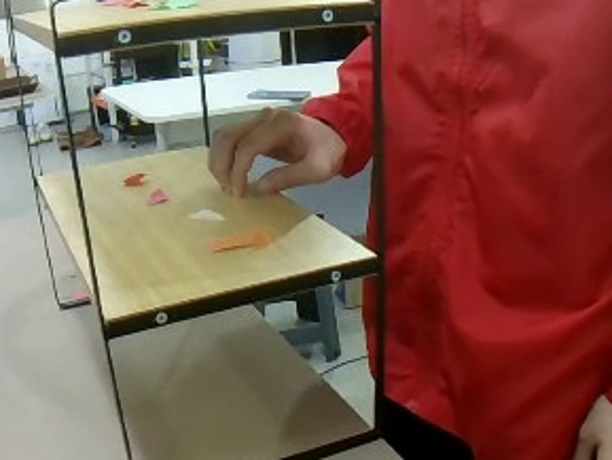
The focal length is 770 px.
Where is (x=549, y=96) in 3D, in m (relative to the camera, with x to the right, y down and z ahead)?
(0.168, -0.096, 0.509)

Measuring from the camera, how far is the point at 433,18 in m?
0.605

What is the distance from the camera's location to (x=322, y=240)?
0.578m

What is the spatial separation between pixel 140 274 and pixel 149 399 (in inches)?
7.31

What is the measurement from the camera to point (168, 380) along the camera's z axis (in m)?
0.709

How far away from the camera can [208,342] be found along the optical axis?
0.778 metres

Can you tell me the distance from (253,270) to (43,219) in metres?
0.735

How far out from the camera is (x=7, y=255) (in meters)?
1.039

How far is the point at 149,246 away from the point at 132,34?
0.215 meters

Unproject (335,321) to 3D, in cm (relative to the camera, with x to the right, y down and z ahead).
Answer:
(9.5, 28.9, 241.6)

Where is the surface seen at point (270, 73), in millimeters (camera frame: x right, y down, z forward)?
(-120, -529, 2530)

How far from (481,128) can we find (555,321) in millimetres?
158

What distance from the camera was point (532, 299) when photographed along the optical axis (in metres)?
0.574

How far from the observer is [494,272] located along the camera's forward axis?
23.13 inches

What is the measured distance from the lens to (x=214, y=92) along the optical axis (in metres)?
2.268

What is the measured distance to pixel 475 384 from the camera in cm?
62.0
